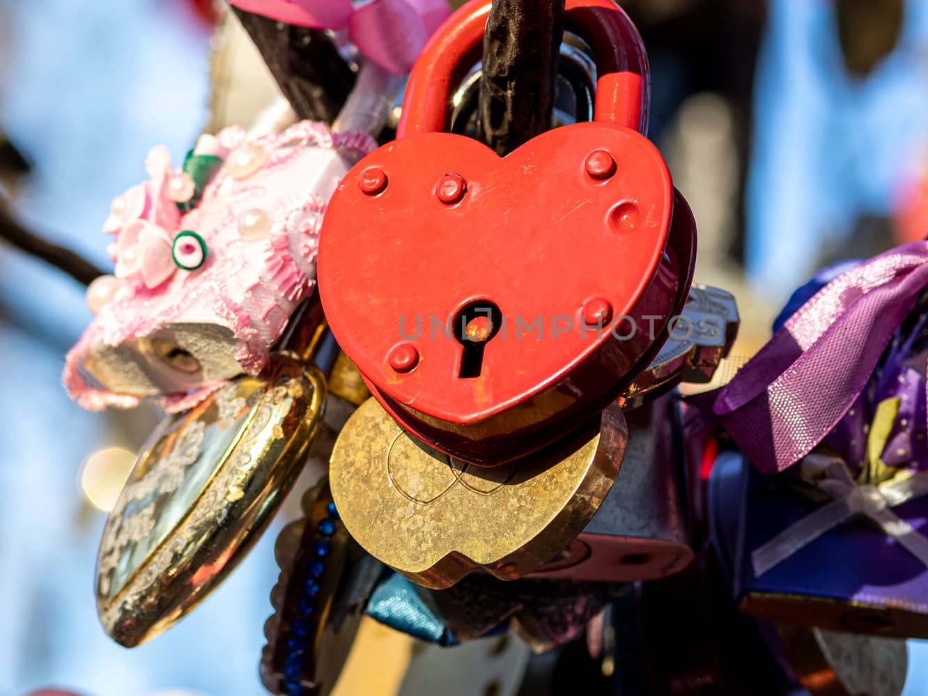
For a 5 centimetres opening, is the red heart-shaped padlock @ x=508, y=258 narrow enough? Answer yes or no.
No.
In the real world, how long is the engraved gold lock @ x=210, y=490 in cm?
8.2 centimetres.
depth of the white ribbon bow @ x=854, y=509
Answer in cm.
36.1 centimetres.
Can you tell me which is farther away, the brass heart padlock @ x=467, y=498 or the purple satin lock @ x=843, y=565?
The purple satin lock.
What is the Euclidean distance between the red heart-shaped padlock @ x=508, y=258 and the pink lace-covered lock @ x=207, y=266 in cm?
8.4 centimetres.
